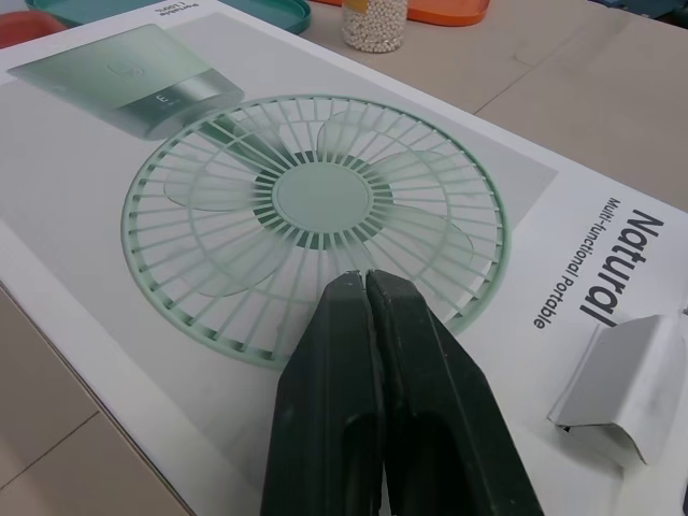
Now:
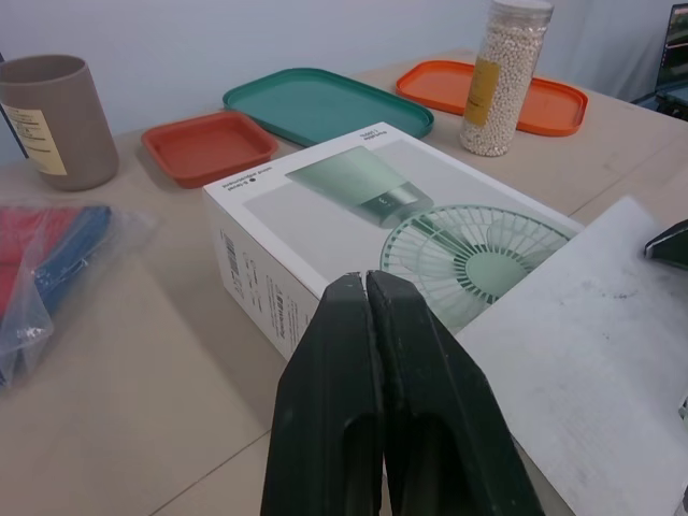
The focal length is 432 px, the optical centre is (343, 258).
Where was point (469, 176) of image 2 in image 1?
[307, 57]
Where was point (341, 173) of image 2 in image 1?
[104, 63]
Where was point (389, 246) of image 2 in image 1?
[151, 167]
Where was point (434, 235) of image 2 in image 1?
[233, 144]
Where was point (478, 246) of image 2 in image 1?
[301, 155]
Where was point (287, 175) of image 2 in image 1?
[11, 71]
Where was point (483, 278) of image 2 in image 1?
[298, 205]
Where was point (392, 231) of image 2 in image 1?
[164, 143]
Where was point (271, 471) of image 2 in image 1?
on the gripper
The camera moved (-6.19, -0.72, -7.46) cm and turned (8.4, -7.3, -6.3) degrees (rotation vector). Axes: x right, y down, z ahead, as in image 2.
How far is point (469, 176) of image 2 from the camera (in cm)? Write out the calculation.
Match in image 1: (307, 57)
Lens distortion: small
Corrected for the turn = (307, 57) rotated by (-8.4, 7.3, 6.3) degrees = (380, 130)
Disparity in x = 380 − 469 = -89 px
Pixels from centre = 380 − 343 = 37 px
Depth = (focal length × move right − pixels from centre × move ahead) ÷ disparity = (432 × (-6.19) − 37 × (-7.46)) ÷ (-89) = (-2674.08 − (-276.02)) ÷ (-89) = -2398.06 ÷ (-89) = 26.9 cm
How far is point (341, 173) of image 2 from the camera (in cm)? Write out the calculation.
Match in image 1: (104, 63)
Lens distortion: small
Corrected for the turn = (104, 63) rotated by (-8.4, 7.3, 6.3) degrees = (199, 124)
Disparity in x = 199 − 341 = -142 px
Pixels from centre = 199 − 343 = -144 px
Depth = (focal length × move right − pixels from centre × move ahead) ÷ disparity = (432 × (-6.19) − (-144) × (-7.46)) ÷ (-142) = (-2674.08 − 1074.24) ÷ (-142) = -3748.32 ÷ (-142) = 26.4 cm
